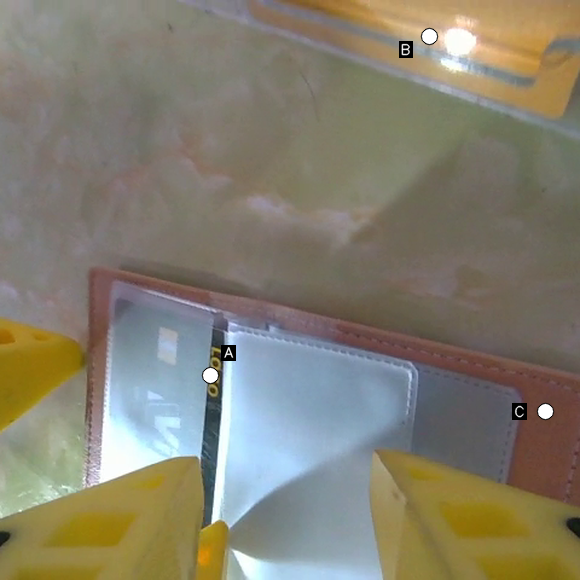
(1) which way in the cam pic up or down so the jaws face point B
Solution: up
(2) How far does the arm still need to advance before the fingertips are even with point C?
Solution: 9 mm
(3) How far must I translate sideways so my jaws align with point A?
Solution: left 21 mm
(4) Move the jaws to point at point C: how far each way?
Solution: right 55 mm, then up 8 mm
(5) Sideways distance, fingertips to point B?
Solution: right 30 mm
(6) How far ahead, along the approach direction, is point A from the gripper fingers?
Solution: 47 mm
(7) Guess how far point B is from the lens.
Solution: 96 mm
